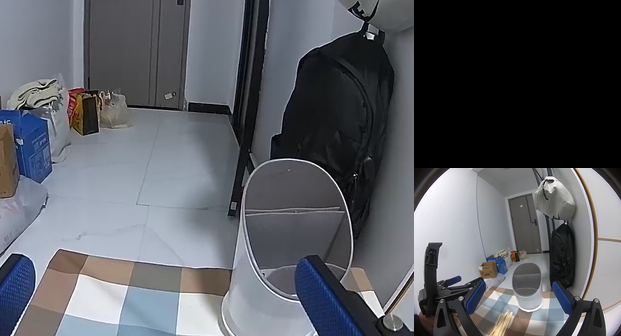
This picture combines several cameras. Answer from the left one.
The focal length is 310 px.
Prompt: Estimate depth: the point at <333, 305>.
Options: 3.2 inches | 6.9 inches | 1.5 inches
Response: 3.2 inches

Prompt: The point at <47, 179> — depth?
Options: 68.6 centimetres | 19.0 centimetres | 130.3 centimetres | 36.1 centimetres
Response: 130.3 centimetres

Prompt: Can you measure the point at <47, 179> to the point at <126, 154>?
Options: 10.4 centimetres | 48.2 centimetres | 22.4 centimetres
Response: 48.2 centimetres

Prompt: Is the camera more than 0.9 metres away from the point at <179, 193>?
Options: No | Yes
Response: Yes

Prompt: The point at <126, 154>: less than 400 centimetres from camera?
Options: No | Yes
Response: Yes

